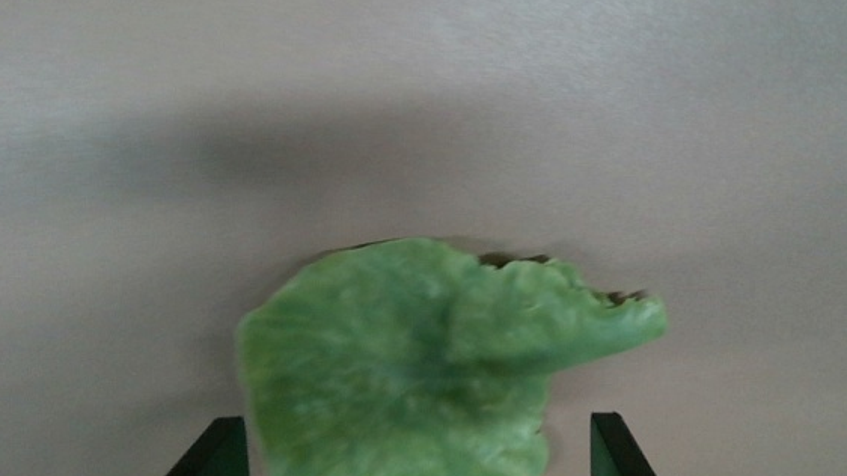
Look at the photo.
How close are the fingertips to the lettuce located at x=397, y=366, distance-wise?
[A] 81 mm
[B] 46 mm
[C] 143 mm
[B]
